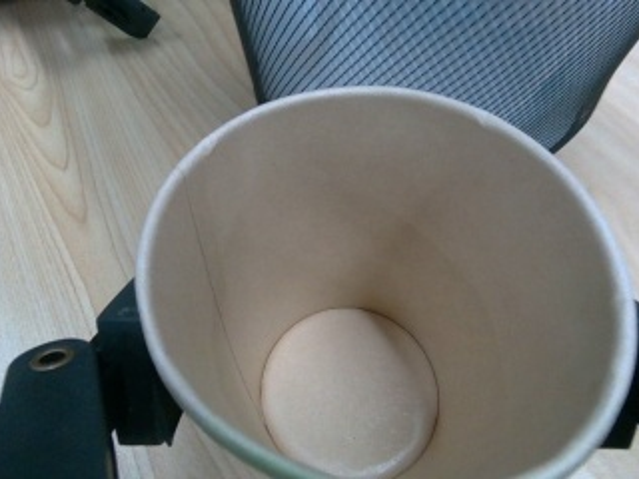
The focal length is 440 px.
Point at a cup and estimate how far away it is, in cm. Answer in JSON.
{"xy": [372, 300], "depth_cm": 16.7}
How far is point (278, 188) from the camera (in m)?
0.10
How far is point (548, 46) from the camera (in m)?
0.15
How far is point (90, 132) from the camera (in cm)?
25.6
